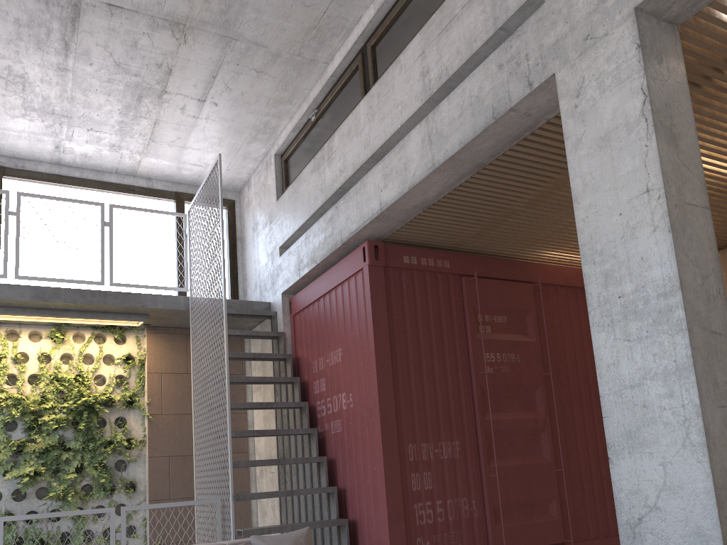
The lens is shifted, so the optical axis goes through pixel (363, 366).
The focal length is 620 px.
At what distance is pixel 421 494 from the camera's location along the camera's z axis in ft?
17.8

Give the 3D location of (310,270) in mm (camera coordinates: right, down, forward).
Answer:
(-549, -1000, 6466)

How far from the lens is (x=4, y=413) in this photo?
22.5 feet

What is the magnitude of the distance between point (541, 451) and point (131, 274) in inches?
210

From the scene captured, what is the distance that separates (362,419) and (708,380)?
130 inches

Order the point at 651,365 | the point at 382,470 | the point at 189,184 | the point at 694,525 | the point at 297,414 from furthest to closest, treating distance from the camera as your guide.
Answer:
the point at 189,184
the point at 297,414
the point at 382,470
the point at 651,365
the point at 694,525

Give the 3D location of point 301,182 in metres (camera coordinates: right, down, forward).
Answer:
(-0.67, -1.99, 6.73)

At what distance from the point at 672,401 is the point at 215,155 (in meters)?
6.46

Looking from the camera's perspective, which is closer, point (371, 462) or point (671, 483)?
point (671, 483)

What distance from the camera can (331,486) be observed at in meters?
6.19

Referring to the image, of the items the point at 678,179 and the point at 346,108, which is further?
the point at 346,108

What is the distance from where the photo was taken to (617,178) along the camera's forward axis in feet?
10.1

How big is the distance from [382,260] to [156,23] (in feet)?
9.33

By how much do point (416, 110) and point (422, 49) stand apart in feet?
1.44

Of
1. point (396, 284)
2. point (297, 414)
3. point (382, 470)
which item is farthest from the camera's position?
point (297, 414)

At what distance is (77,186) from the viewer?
7.69 meters

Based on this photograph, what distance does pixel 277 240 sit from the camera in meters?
7.34

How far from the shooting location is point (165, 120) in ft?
22.5

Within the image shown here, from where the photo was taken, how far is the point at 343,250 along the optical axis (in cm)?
598

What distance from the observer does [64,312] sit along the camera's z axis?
6.66 metres

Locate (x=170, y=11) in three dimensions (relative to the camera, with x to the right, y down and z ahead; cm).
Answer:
(-165, -302, 531)

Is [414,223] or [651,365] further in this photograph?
[414,223]

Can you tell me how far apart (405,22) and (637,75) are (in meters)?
2.69
